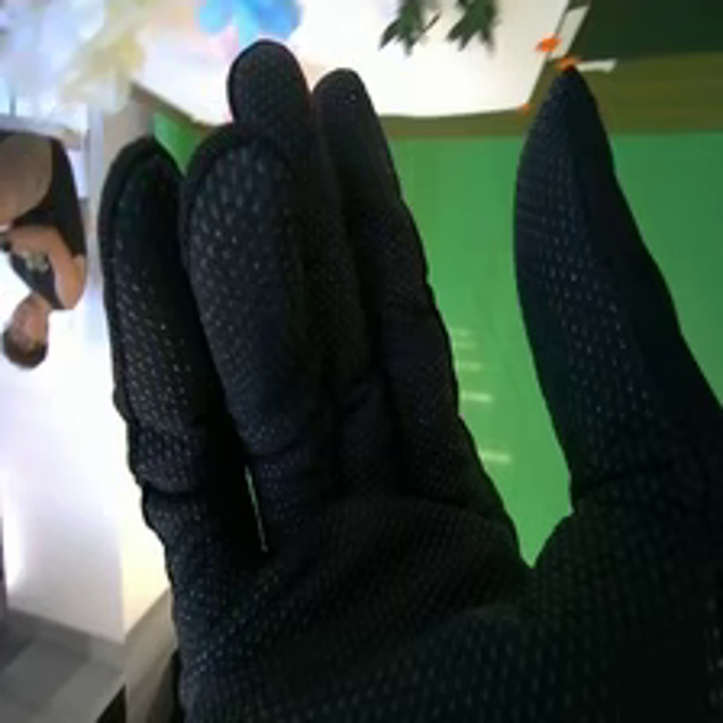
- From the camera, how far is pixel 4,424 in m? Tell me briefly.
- The camera depth at pixel 4,424 is 2.57 meters.
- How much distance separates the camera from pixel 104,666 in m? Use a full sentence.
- The estimated depth of pixel 104,666 from the camera is 2.70 meters.
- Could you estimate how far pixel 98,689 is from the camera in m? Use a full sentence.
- Seen from the camera, pixel 98,689 lies at a depth of 2.58 meters.
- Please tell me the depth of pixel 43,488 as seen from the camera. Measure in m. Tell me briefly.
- The camera depth at pixel 43,488 is 2.58 meters.
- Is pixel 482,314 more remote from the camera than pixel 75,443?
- No.
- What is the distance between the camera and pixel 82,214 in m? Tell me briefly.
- Measured from the camera, pixel 82,214 is 2.26 meters away.
